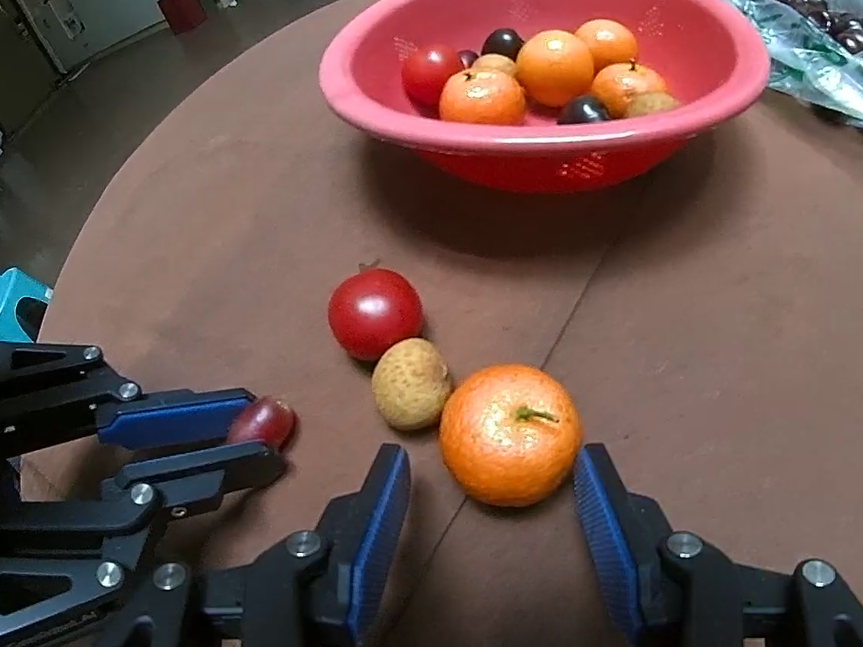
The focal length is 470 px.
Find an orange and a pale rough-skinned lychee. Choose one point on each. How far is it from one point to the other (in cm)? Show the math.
Orange: pixel (511, 435), depth ≈ 11.6 cm
Pale rough-skinned lychee: pixel (409, 383), depth ≈ 13.2 cm
Gap across the image ≈ 3.1 cm
Depth gap = 13.2 - 11.6 = 1.6 cm
Distance = sqrt(gap across the image^2 + depth gap^2) = sqrt(3.1^2 + 1.6^2) = 3.5 cm
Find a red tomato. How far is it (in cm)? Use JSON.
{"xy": [374, 314], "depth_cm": 14.1}
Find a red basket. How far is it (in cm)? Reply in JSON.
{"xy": [717, 37], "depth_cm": 16.3}
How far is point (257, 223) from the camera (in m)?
0.21
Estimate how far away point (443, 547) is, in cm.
12.9
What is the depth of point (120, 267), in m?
0.22
